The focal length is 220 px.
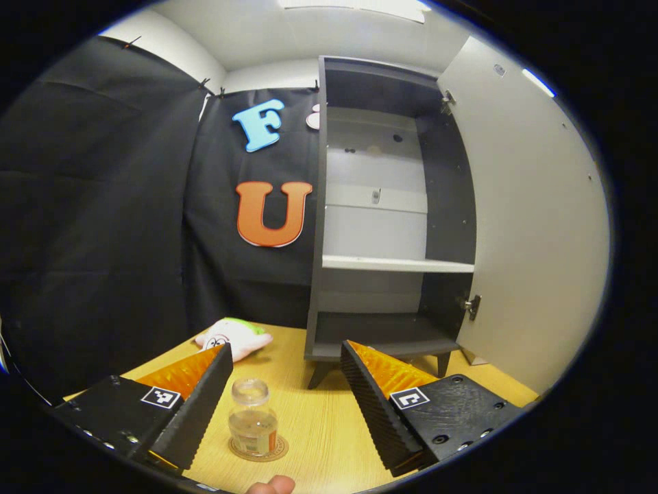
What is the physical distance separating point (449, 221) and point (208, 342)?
0.711m

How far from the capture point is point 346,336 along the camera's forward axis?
17.70 inches

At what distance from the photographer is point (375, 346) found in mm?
403

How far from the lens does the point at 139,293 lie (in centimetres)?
56.7

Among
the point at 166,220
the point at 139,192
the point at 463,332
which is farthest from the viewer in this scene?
the point at 166,220

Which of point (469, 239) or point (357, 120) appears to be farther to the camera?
point (357, 120)

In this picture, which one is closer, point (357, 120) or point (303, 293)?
point (357, 120)

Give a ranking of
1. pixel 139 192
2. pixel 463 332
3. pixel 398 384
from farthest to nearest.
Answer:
pixel 139 192 > pixel 463 332 > pixel 398 384

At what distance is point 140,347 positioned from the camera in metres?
0.543

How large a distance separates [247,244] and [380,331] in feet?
1.928

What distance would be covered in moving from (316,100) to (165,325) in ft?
4.418

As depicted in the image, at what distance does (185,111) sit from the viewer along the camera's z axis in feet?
2.062

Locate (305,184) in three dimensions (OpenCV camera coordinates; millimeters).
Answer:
(-84, -270, 796)

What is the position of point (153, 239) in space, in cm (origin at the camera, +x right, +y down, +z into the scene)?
(-64.4, -3.6, 62.0)

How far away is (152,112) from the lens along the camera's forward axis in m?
0.478

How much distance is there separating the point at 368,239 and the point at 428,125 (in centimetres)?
46.9

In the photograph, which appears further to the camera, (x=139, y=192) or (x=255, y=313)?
(x=255, y=313)

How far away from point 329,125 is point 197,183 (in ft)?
1.928

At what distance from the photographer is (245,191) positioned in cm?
79.1

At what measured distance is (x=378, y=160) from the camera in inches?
24.72

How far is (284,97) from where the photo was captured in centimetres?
82.2

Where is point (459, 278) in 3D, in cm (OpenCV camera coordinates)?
(30.7, 8.0, 44.1)

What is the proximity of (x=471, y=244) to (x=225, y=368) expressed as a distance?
49.9cm
